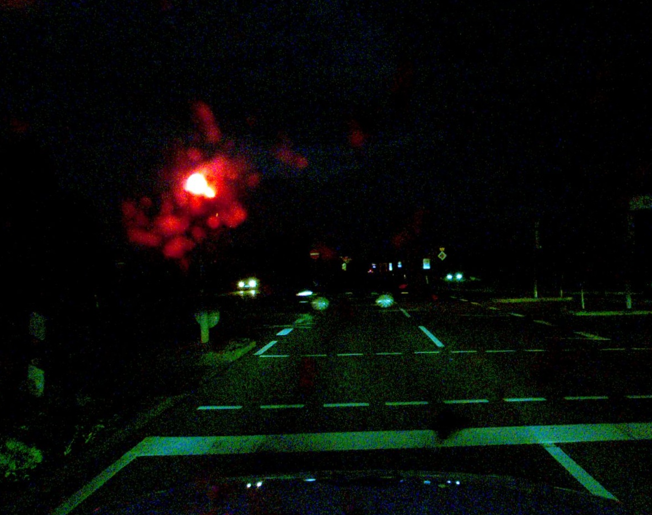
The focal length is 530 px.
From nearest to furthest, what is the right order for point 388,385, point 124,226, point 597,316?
1. point 388,385
2. point 597,316
3. point 124,226

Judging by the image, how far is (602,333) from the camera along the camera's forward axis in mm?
12133

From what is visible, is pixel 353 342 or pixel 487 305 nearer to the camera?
pixel 353 342

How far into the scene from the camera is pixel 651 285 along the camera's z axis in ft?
97.2

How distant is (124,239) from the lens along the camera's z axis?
35797mm

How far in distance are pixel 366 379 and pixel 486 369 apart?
6.26ft

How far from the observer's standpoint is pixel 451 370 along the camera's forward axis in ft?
26.0

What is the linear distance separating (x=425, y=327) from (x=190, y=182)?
280 inches

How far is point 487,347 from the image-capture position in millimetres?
10241

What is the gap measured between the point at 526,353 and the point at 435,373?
2692 millimetres

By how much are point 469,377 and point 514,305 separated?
51.9ft

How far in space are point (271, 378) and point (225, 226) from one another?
4.38 m

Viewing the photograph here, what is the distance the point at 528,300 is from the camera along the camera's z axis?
80.7 ft

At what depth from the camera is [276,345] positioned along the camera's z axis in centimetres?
1114

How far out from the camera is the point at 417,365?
8.41 meters

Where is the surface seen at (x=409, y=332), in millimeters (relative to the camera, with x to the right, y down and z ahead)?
(2045, 1812, 12963)

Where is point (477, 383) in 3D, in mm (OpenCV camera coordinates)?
(2004, 1654, 6976)

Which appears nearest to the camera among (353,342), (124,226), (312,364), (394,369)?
(394,369)

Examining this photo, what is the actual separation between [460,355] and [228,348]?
4.30 metres

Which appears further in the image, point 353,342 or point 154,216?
point 154,216

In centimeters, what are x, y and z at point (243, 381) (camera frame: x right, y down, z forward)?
(-114, 172, 750)

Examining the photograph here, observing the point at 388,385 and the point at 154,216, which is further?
the point at 154,216

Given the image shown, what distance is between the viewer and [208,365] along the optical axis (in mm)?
8885
